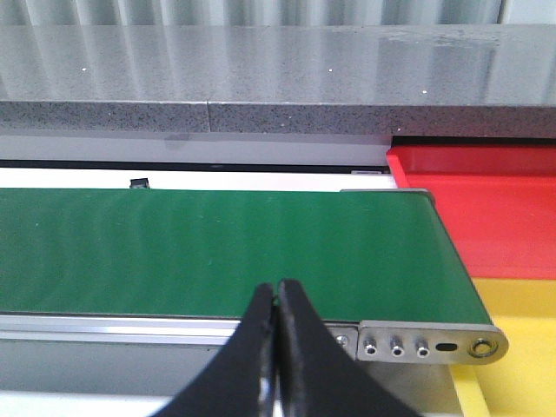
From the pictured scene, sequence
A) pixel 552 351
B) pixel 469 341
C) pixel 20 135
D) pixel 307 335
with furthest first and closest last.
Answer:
1. pixel 20 135
2. pixel 552 351
3. pixel 469 341
4. pixel 307 335

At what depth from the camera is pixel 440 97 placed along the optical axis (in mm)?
505

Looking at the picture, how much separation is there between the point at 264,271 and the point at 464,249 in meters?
0.222

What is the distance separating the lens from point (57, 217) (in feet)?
1.128

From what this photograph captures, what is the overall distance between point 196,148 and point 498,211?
0.366 m

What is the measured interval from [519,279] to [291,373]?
311 millimetres

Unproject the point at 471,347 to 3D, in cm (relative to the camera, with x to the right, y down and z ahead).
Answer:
(10.9, 8.2, 23.9)

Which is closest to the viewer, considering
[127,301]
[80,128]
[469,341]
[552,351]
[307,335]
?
[307,335]

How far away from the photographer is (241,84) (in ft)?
1.883

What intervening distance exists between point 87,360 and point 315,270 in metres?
0.154

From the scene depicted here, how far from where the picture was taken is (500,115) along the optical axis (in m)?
0.484

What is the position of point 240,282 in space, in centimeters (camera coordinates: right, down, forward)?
(-2.2, 5.4, 27.4)

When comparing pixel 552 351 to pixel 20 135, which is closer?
pixel 552 351

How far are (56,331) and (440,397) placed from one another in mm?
235

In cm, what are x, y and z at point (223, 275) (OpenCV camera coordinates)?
(-3.4, 5.1, 28.0)

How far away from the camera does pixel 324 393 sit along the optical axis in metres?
0.066

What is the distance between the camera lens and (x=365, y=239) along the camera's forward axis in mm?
311

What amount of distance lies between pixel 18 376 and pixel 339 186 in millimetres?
371

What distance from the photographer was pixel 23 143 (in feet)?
1.919

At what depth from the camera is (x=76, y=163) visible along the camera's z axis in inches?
23.30

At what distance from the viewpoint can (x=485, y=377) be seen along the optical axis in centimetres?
28.7

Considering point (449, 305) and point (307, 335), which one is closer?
point (307, 335)

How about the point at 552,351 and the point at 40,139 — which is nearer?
the point at 552,351
